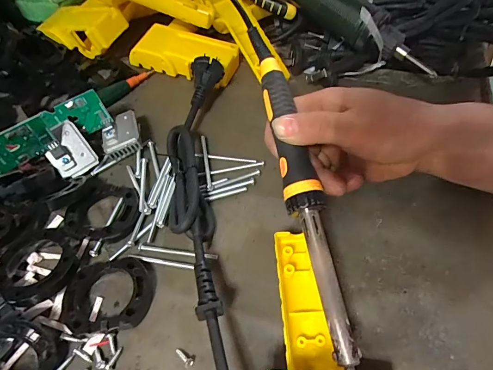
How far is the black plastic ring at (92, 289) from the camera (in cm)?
23.5
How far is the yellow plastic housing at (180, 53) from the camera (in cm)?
37.9
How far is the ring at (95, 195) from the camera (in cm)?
27.2
